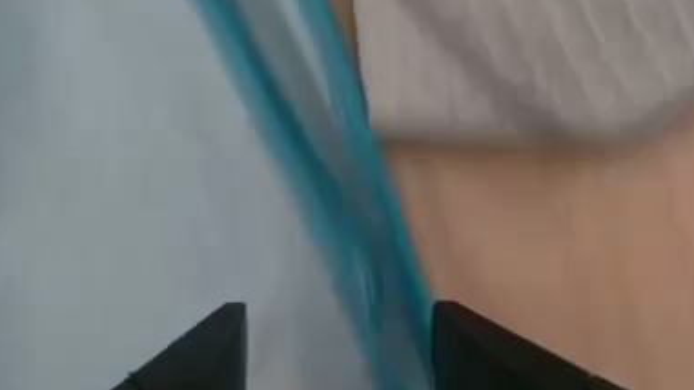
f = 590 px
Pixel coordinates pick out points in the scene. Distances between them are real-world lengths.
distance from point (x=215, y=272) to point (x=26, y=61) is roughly 73 mm
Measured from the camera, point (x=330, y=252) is 135 mm away.
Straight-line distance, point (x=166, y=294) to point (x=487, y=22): 93 mm.
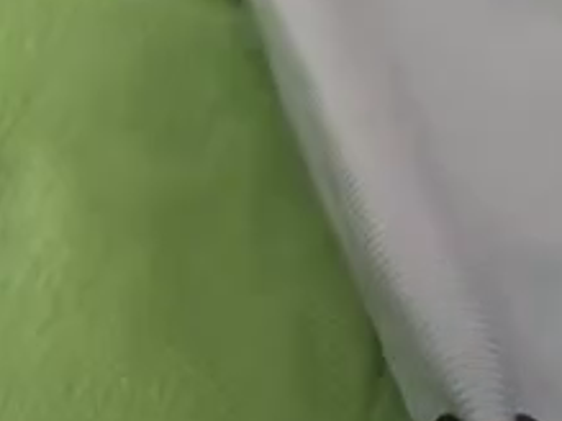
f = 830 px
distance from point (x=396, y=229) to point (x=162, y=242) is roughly 38 mm
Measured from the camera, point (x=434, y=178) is 176 mm away.
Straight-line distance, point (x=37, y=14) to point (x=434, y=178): 81 mm.
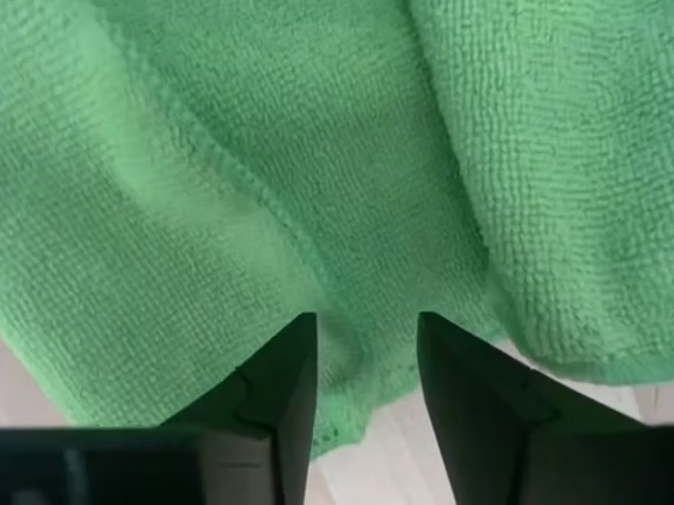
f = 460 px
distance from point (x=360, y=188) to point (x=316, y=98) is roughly 25 mm
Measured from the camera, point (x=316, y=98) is 111 mm away.
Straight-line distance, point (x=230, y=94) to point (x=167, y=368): 70 mm.
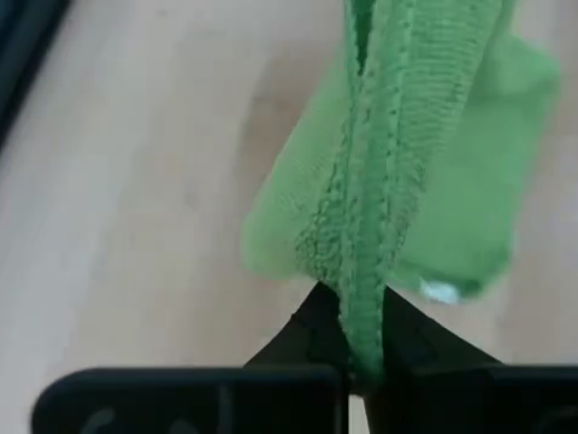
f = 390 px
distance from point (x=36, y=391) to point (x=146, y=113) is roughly 152 mm
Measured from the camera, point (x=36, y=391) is 195 mm away.
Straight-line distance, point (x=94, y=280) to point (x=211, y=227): 65 mm.
